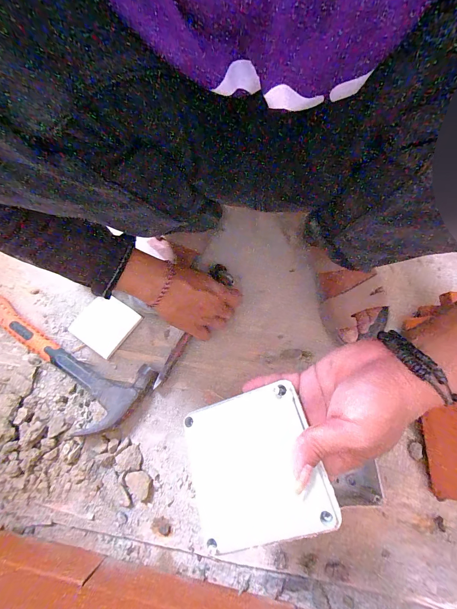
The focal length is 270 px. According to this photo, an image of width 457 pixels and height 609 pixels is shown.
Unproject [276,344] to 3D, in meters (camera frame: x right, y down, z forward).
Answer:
(0.077, 0.063, 0.438)

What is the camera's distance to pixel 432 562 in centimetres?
32.2

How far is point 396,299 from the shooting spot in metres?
0.486

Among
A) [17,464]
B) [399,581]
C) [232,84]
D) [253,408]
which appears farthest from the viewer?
[17,464]

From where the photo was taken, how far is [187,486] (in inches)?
14.17

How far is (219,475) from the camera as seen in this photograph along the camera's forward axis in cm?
22.4

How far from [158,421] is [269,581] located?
22.9 centimetres

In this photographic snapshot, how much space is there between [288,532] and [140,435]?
0.256m

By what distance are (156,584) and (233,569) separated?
94mm

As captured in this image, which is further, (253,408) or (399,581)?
(399,581)

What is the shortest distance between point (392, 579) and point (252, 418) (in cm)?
29.0

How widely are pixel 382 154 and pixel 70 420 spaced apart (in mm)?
500

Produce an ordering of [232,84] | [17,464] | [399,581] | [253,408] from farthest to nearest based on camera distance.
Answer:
1. [17,464]
2. [399,581]
3. [253,408]
4. [232,84]

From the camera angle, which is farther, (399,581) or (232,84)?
(399,581)

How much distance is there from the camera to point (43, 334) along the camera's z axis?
1.400 ft

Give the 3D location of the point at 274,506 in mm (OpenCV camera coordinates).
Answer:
(34, 148, 200)

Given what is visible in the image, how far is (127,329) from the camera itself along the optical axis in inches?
17.28

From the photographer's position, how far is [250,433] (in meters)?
0.229

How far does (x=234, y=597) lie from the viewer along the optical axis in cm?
32.2

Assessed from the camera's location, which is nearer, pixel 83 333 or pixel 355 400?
pixel 355 400

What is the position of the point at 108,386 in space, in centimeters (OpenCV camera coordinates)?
(-17.0, 11.5, 38.5)

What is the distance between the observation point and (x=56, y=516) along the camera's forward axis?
0.352 metres

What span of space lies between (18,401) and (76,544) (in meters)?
0.203
